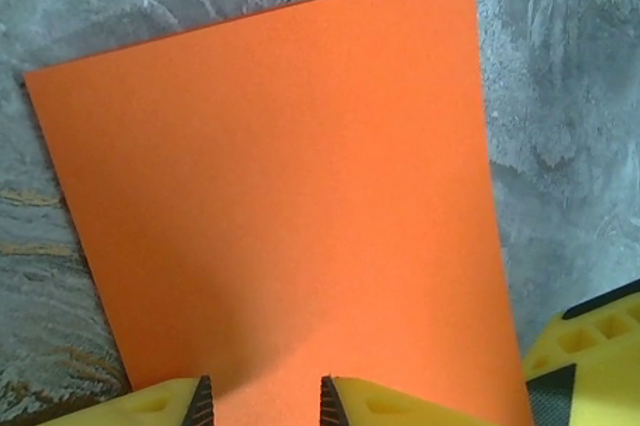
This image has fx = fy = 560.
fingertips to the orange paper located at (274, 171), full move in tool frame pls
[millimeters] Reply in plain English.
Roughly 1 mm to the right, 34 mm up and 23 mm forward.
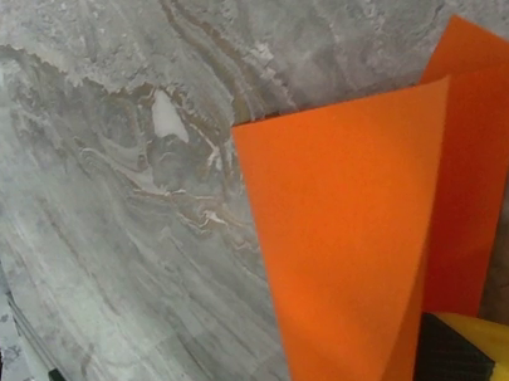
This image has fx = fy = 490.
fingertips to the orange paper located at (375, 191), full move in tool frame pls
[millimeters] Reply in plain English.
Roughly 32 mm to the right, 26 mm up and 11 mm forward.
